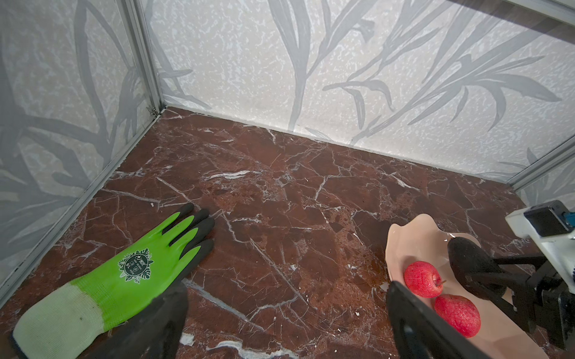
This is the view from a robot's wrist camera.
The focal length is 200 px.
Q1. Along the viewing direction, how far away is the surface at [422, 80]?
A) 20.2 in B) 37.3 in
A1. A

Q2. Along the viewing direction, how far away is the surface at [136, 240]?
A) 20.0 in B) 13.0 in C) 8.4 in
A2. B

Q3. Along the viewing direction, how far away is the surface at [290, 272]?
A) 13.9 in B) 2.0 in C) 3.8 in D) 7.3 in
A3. A

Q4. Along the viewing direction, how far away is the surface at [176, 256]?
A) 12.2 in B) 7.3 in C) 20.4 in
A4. A

